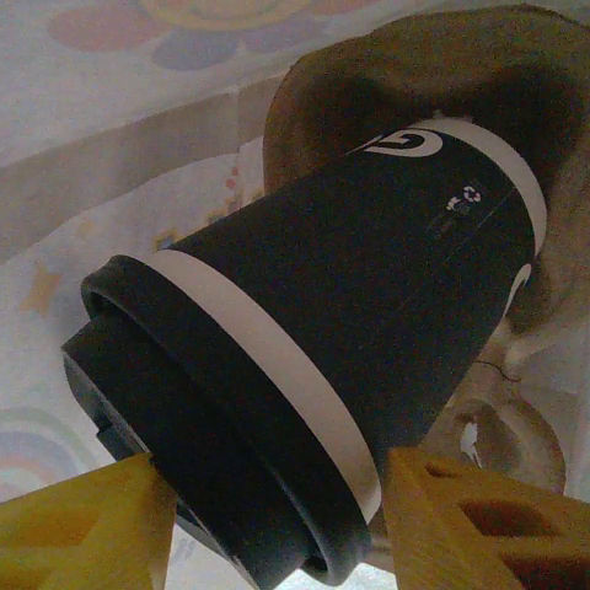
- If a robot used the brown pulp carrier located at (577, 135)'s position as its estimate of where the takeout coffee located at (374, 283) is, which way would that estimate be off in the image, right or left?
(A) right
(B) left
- (A)
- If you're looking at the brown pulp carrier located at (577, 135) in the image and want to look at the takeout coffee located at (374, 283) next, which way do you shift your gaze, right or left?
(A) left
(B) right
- (A)
